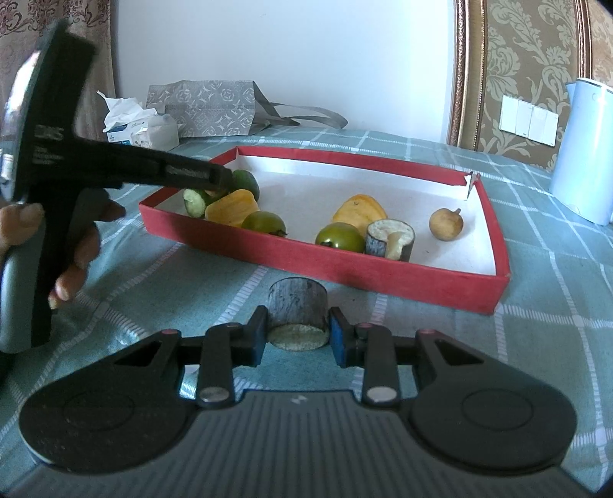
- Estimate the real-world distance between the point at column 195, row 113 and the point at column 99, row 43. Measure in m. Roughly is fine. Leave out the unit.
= 0.85
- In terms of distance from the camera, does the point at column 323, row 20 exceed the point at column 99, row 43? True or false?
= False
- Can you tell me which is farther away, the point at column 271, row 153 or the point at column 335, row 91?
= point at column 335, row 91
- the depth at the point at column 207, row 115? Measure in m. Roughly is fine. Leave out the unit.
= 0.55
